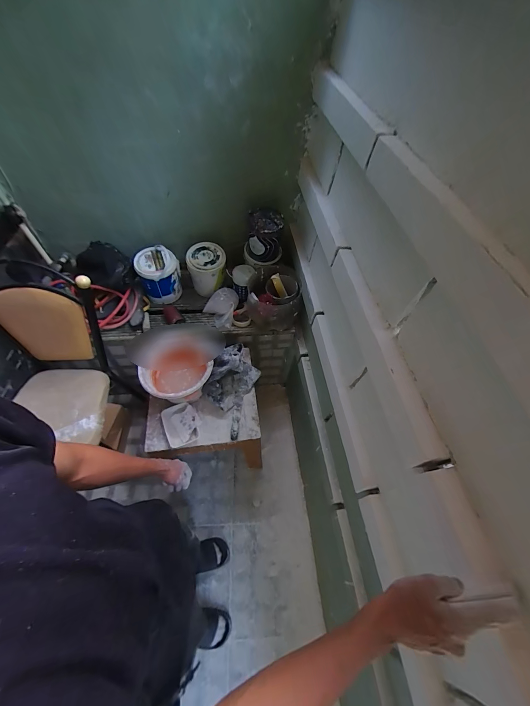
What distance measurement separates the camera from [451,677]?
492mm

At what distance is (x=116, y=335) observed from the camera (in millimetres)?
1192

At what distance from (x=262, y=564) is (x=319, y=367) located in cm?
91.9

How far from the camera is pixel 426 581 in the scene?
35.9cm

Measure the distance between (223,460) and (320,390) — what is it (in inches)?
26.47

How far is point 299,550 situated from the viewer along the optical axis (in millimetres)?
1264

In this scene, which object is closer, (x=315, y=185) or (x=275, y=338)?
(x=315, y=185)

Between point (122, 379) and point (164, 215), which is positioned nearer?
point (164, 215)

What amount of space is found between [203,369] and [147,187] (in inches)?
31.79

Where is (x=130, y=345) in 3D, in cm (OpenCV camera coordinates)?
(-60.8, -3.2, 125.1)

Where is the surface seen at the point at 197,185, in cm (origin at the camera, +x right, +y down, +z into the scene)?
(-29.5, -73.1, 120.4)

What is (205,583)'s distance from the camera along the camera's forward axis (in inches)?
46.47

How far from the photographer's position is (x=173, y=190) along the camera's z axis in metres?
1.194

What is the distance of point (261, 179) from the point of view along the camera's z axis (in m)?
1.176

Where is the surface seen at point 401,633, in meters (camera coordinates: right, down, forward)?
(0.169, 0.347, 0.342)

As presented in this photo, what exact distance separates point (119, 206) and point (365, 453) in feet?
4.556

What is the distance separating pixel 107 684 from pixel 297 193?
1.336 metres

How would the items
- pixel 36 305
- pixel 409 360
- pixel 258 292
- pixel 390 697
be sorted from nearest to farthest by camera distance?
pixel 409 360 < pixel 390 697 < pixel 36 305 < pixel 258 292

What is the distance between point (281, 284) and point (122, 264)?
68.0 centimetres

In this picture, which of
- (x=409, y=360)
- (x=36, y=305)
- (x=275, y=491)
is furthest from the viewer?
(x=275, y=491)

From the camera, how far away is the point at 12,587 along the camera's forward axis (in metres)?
0.173

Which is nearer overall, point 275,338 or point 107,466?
point 107,466

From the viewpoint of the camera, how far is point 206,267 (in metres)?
1.201
